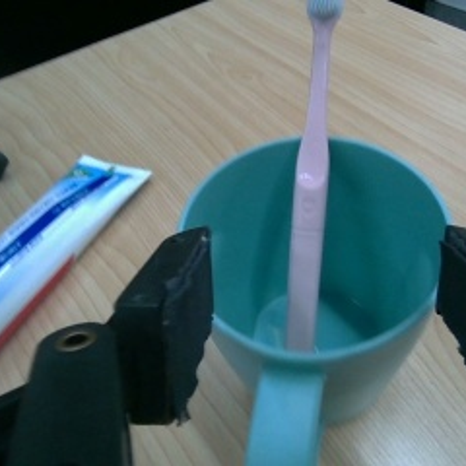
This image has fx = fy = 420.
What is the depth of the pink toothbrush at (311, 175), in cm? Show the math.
True size ≈ 1.1 cm
Opposite edges: (296, 174), (327, 177)
Apparent size = √((327 − 296)² + (177 − 174)²) = 31 px
Depth = focal length × true size ÷ apparent size = 420 × 1.1 ÷ 31 = 14.9 cm
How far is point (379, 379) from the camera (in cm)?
13.6
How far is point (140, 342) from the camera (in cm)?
6.9
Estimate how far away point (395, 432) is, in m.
0.18
